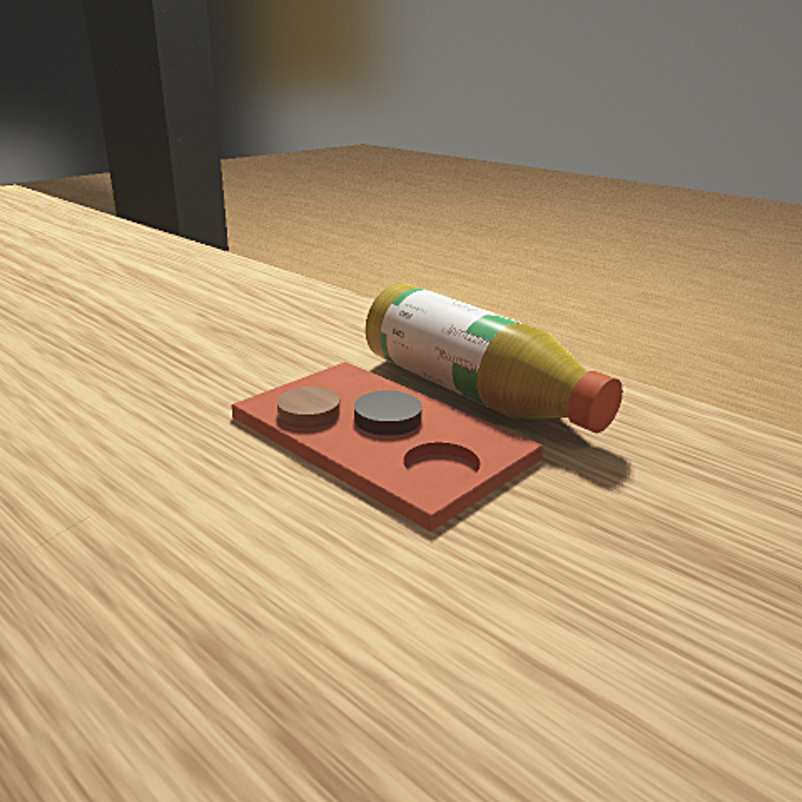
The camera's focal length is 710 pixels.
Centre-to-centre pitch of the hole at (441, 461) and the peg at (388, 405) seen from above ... 51 millimeters
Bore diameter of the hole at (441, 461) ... 38 millimeters
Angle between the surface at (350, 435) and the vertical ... 89°
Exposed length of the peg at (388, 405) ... 8 millimeters
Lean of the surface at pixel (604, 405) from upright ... 0°
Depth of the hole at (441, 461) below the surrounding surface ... 7 millimeters
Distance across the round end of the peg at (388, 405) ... 37 millimeters
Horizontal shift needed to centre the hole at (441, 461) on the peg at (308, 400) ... 85 millimeters
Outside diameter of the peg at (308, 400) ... 34 millimeters
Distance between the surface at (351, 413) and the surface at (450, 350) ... 67 millimeters
